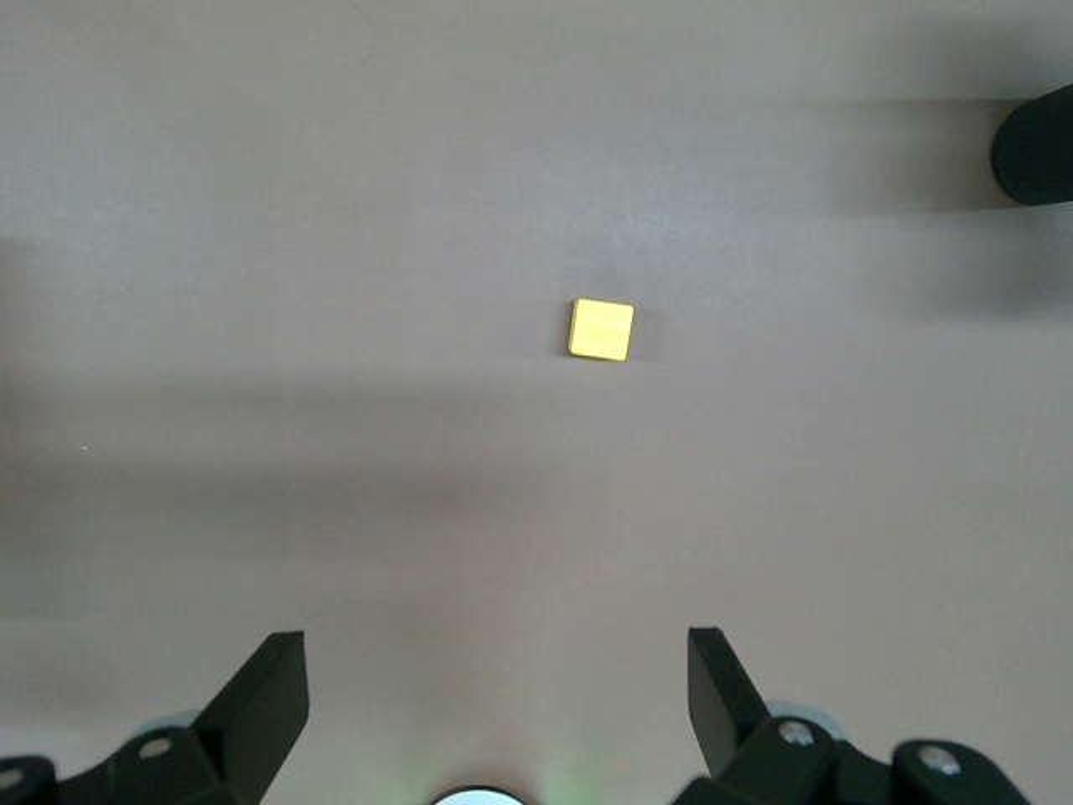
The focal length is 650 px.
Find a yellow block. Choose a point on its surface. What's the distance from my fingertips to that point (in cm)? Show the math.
Where the fingertips would meet: at (498, 641), depth ≈ 16.4 cm
Yellow block: at (601, 326), depth ≈ 58.3 cm
Forward = object depth - fingertip depth = 58.3 - 16.4 = 41.9 cm
Right of the fingertips ≈ 6.5 cm
Down from the fingertips ≈ -13.0 cm
Distance = √(forward² + right² + down²) = √(41.9² + 6.5² + (-13.0)²) = 44.3 cm
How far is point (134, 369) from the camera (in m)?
0.63
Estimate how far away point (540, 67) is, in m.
0.59
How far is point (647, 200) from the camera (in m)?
0.61
